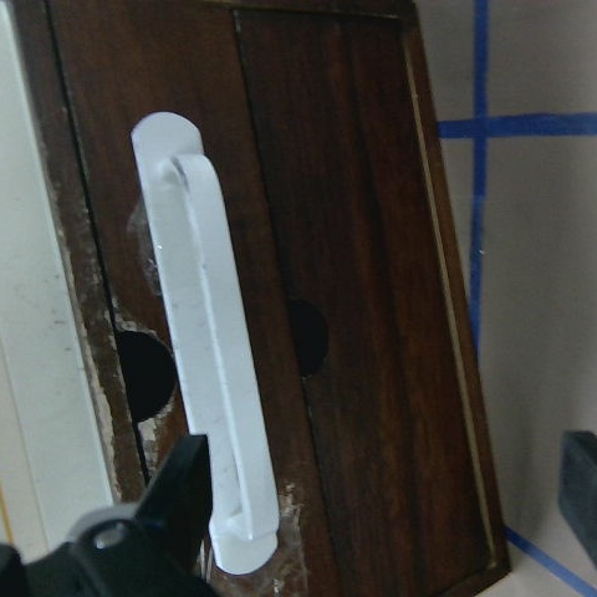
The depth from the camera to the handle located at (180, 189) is 9.7 inches.
